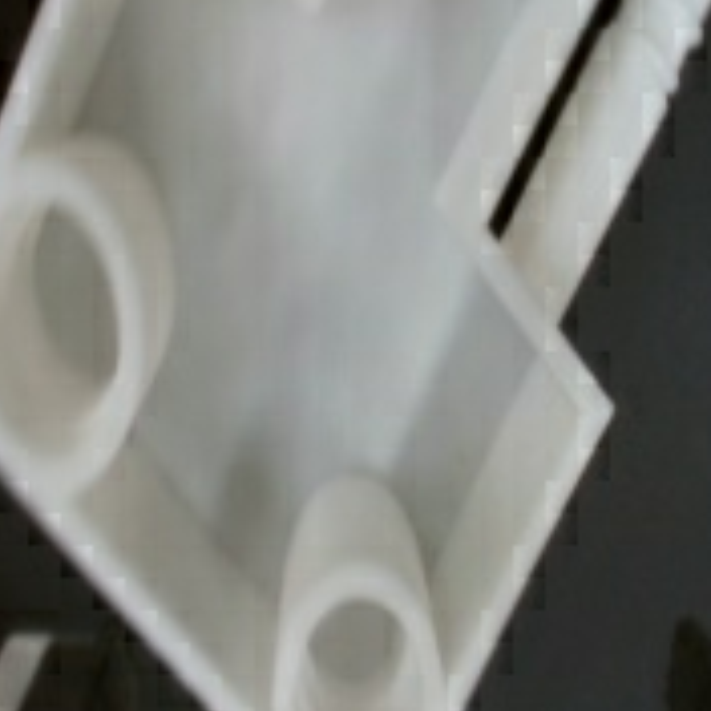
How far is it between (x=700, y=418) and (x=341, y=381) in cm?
8.4

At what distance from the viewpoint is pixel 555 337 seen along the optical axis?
11.3cm

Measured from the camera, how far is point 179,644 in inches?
4.68

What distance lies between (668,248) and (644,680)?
0.061 meters

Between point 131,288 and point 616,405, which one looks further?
point 616,405

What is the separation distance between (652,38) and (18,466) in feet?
0.398

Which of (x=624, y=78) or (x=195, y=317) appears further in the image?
(x=195, y=317)

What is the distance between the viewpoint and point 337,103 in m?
0.132

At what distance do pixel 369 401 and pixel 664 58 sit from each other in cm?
6.9

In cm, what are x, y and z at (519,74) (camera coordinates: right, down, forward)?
(2.9, -2.8, 11.4)

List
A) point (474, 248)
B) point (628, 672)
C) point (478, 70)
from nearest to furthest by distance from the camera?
point (474, 248) → point (478, 70) → point (628, 672)

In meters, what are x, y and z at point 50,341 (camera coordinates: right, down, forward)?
(-0.065, -0.002, 0.136)

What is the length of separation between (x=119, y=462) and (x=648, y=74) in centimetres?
11.1

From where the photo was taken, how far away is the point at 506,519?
125mm

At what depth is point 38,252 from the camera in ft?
0.437

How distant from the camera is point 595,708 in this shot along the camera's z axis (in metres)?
0.159

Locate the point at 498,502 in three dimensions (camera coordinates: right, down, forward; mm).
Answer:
(30, 17, 131)

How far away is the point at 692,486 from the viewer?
15.1 cm

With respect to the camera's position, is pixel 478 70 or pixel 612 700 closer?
pixel 478 70

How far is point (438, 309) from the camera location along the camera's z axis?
13.9 cm

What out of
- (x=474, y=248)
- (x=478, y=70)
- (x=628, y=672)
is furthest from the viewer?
(x=628, y=672)

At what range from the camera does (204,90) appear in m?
0.130

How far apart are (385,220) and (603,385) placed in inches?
2.17
